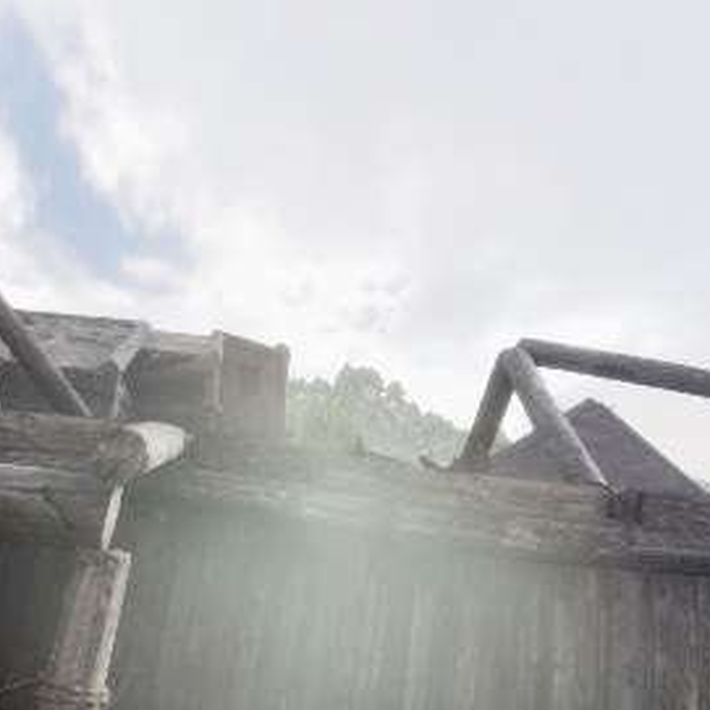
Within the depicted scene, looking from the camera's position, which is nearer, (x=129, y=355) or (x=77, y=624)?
(x=77, y=624)

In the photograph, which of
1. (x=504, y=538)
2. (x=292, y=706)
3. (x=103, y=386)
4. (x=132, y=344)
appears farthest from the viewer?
(x=132, y=344)

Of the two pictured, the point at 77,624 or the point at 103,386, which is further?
the point at 103,386

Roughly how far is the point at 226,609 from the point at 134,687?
3.68ft

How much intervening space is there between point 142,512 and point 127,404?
53.4ft

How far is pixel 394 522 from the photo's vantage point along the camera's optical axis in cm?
832

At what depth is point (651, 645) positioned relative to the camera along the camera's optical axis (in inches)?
324

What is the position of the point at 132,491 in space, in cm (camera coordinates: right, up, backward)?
(-221, -138, -811)

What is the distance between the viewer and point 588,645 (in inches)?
321

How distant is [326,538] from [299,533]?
271 millimetres

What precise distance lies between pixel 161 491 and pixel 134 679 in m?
1.81

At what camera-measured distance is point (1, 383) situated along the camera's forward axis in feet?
71.5

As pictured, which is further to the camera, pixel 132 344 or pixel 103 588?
pixel 132 344

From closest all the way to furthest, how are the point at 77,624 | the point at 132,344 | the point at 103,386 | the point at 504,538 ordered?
1. the point at 77,624
2. the point at 504,538
3. the point at 103,386
4. the point at 132,344

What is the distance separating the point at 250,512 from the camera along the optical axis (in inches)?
323

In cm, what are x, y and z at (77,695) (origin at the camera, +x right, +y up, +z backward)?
(-194, -238, -551)

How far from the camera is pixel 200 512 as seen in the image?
8196 mm

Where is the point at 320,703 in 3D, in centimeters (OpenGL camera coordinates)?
(-34, -338, -771)

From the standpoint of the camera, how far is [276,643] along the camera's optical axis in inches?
311

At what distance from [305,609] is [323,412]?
3803cm

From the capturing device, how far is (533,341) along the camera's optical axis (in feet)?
46.7

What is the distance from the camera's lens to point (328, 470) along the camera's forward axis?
8.53 meters

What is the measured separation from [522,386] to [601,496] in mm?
3938
